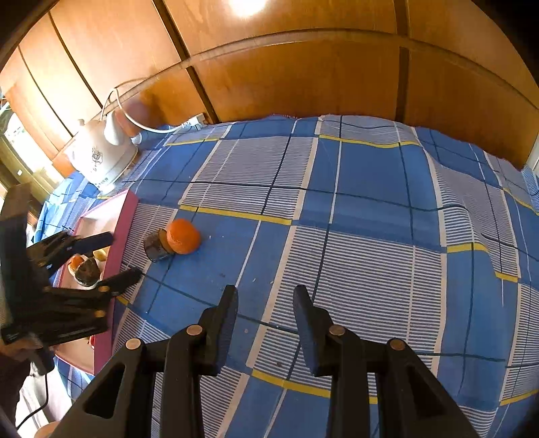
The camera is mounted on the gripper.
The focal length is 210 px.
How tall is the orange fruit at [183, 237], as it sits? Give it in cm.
3.4

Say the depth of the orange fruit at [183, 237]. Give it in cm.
21.7

